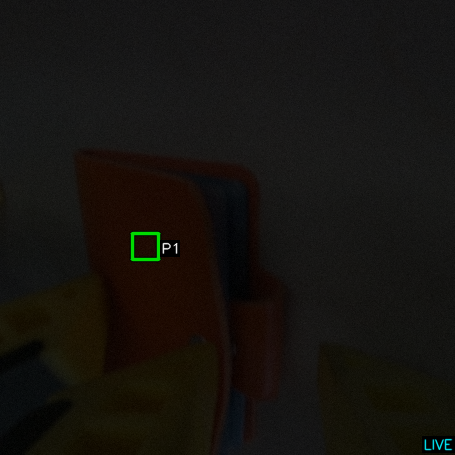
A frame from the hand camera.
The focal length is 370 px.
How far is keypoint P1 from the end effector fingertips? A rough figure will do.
about 2 inches
